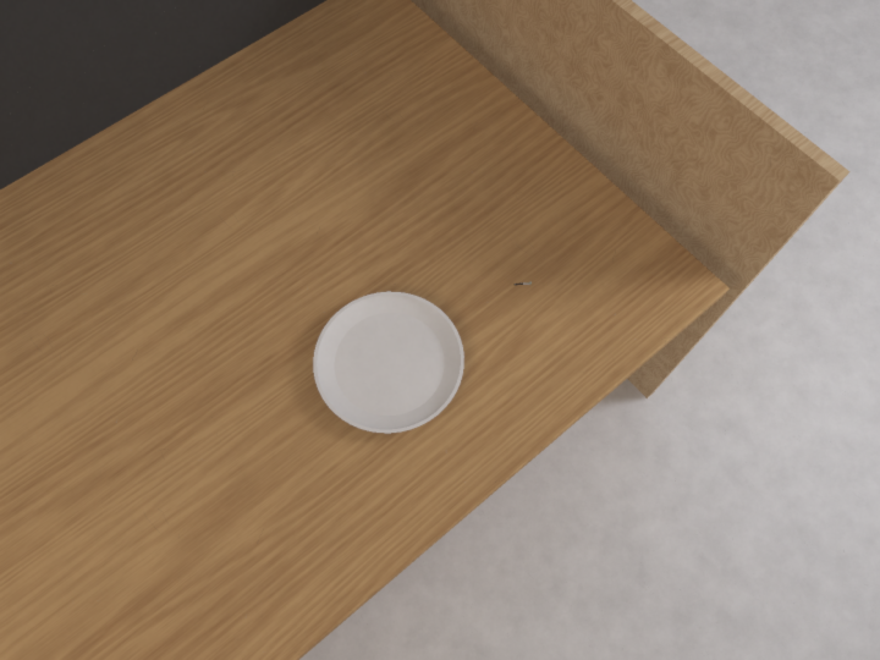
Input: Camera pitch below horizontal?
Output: Approximately 67 degrees
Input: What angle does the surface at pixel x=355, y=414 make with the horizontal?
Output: Approximately 27 degrees
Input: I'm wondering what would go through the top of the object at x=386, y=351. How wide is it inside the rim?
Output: Approximately 19.9 cm
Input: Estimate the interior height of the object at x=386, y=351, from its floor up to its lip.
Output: Approximately 1.3 cm
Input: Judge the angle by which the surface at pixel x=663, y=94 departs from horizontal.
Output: Approximately 90 degrees
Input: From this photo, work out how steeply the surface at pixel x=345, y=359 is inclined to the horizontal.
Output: Approximately 0 degrees
